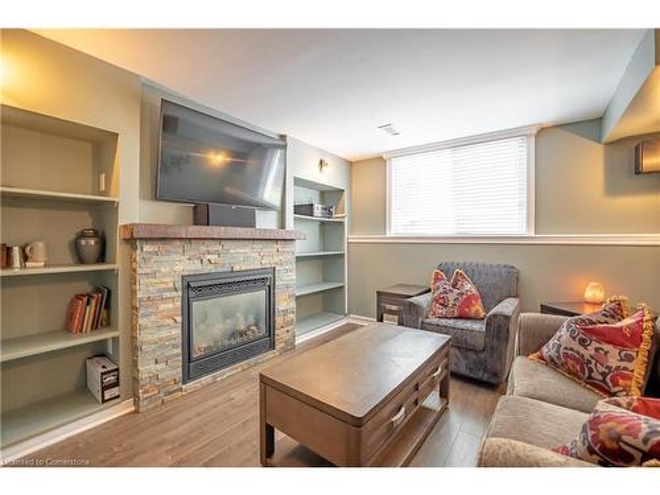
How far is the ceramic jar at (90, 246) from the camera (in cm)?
187.4
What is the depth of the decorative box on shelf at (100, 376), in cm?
186.0
